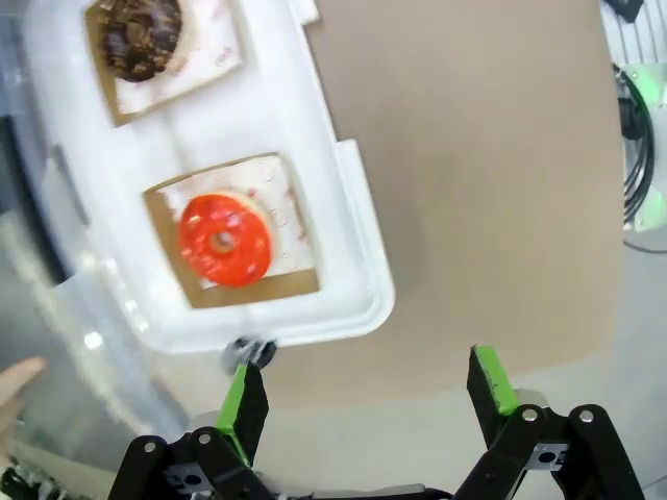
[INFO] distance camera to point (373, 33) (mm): 264
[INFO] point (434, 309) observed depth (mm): 369
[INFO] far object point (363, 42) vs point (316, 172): point (316, 172)
